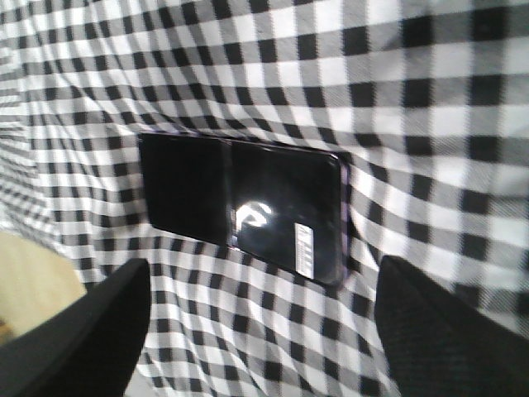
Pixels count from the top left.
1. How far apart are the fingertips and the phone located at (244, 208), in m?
It's 0.125 meters.
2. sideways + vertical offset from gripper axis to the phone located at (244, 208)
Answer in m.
Move 0.010 meters to the left and 0.028 meters down.
